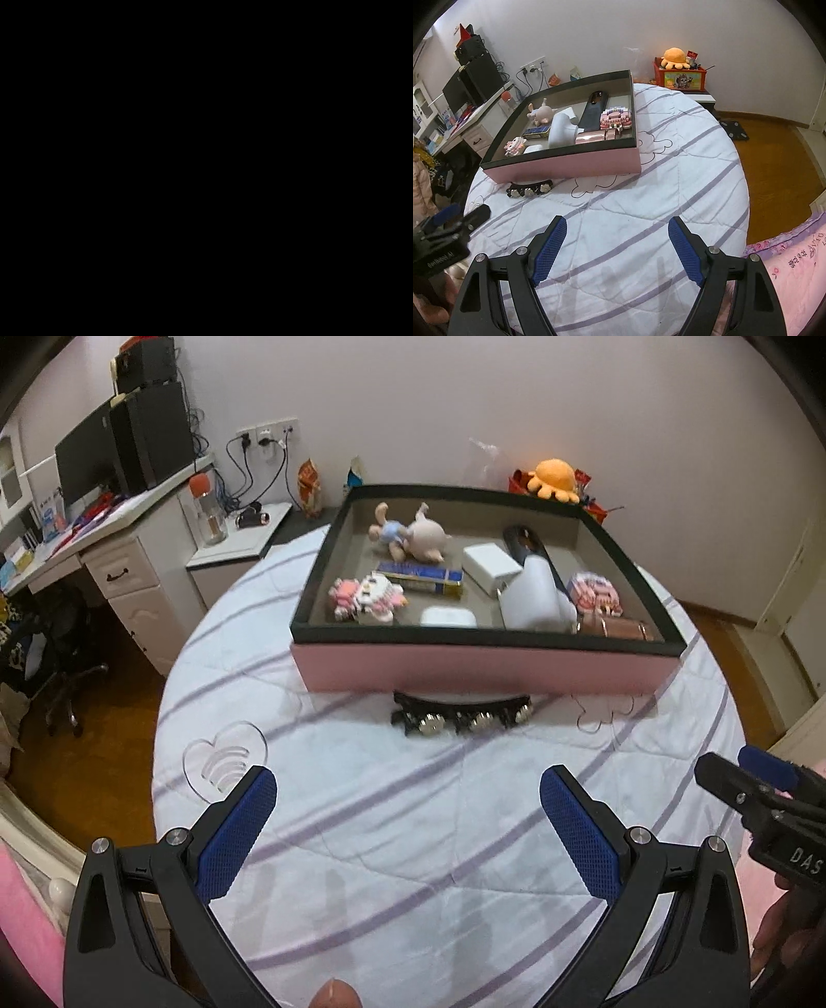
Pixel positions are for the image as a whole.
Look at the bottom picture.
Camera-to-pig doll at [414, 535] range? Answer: Roughly 271mm
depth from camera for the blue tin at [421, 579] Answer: Roughly 259mm
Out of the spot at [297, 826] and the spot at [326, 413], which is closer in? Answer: The spot at [297, 826]
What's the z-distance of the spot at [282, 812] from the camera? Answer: Roughly 159mm
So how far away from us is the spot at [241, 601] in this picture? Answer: Roughly 268mm
